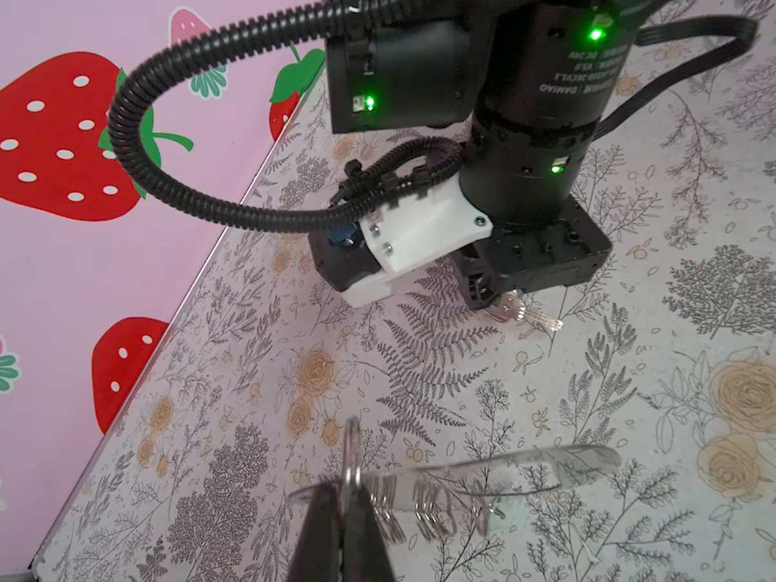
the silver key at x=530, y=316 forward separation from the gripper tips along the gripper's pointing direction:
215 mm
L/R of the silver key at x=530, y=316 w.r.t. gripper:
right
